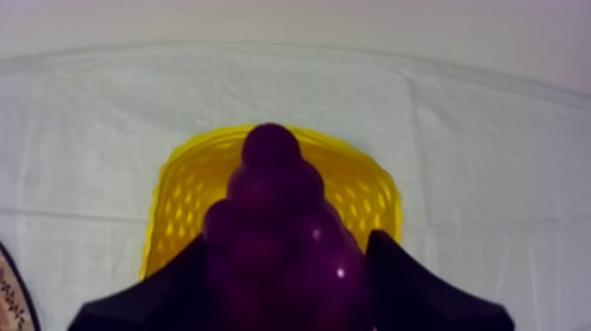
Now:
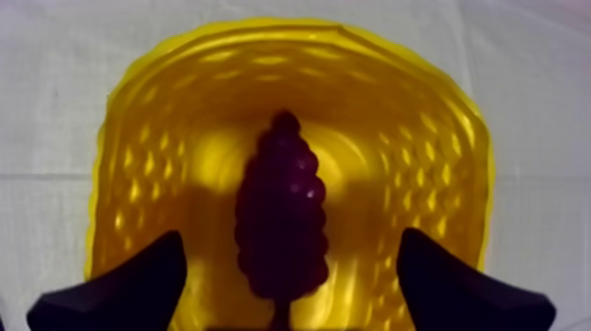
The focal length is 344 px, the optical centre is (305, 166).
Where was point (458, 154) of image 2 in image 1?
[383, 207]
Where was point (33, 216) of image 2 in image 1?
[80, 246]
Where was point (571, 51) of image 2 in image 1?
[514, 115]
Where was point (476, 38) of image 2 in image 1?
[423, 115]
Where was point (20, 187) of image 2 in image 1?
[69, 223]
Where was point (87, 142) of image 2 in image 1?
[127, 194]
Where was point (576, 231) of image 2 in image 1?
[519, 265]
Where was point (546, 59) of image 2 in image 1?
[488, 125]
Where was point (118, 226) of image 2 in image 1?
[161, 249]
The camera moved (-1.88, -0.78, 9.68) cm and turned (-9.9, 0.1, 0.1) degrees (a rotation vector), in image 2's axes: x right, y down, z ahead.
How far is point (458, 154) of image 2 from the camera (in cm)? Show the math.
In image 1: (383, 207)
Lens distortion: too large to triangulate
Estimated depth ≈ 17.3 cm
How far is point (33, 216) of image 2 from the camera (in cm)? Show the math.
In image 1: (80, 246)
Lens distortion: too large to triangulate
Estimated depth ≈ 21.1 cm
